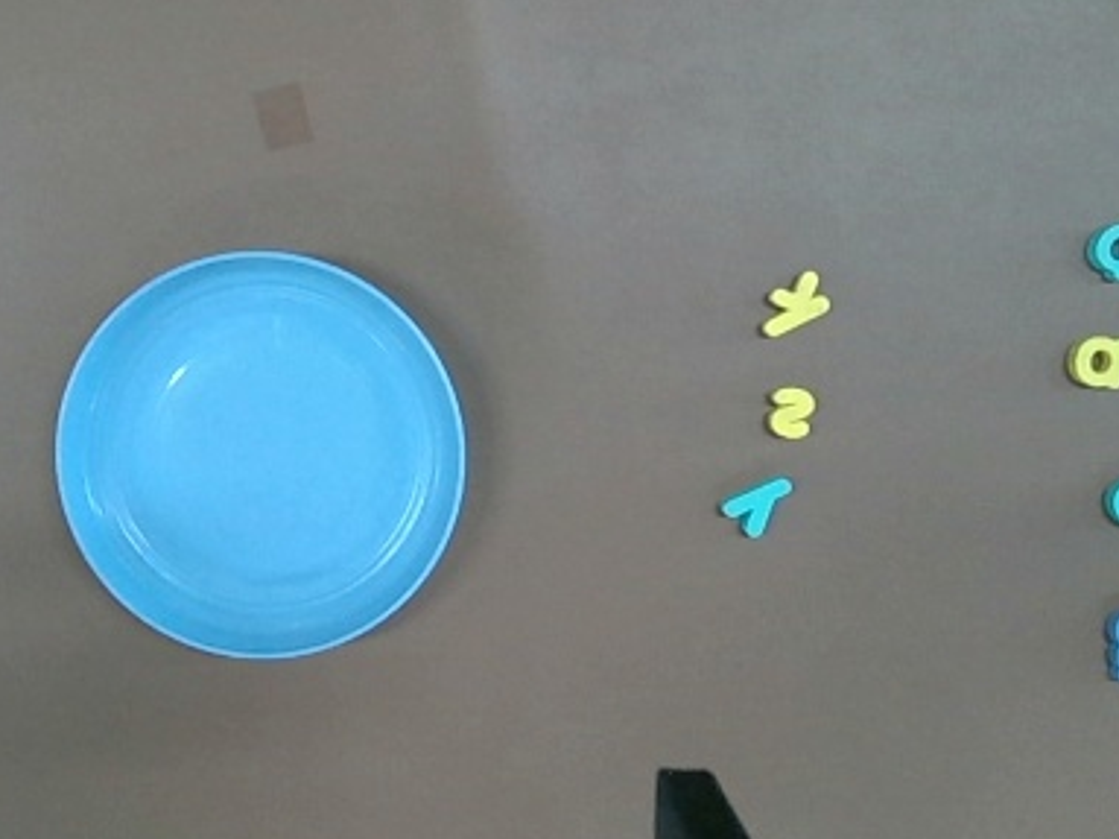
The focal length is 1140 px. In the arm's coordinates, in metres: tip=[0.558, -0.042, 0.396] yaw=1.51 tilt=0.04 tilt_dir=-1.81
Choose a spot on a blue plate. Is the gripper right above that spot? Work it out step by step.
Blue plate: at (261, 434)
Spot straight below the gripper: (406, 426)
Gap right in the image ~ -0.073 m
Gap up in the image ~ -0.003 m
Image right, in the arm's axes = (cos(yaw), sin(yaw)) = (cos(1.51), sin(1.51)) = (0.061, 0.998)
Image up, in the arm's axes = (-sin(yaw), cos(yaw)) = (-0.998, 0.061)
Move = gap right * image right + gap up * image up = -0.073 * (0.061, 0.998) + (-0.003) * (-0.998, 0.061) = (-0.001, -0.073) m
New position = tip + move = (0.558, -0.042) + (-0.001, -0.073) = (0.557, -0.115) m
Distance to move = sqrt((-0.001)**2 + (-0.073)**2) = 0.073 m
Lined up (within 0.02 m)? 0.073 >= 0.02, so no
